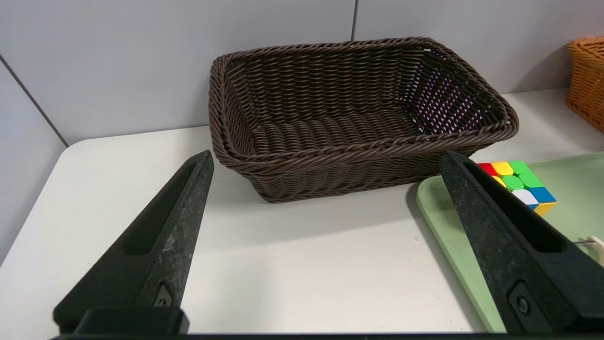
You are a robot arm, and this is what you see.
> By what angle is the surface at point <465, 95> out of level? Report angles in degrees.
~79 degrees
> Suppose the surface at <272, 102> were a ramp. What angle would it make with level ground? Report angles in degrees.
~79 degrees
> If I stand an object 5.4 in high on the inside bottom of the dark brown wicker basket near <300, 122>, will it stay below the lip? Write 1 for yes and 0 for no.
0
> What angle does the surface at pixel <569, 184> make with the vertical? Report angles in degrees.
~90 degrees
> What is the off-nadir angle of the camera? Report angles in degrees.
~44 degrees
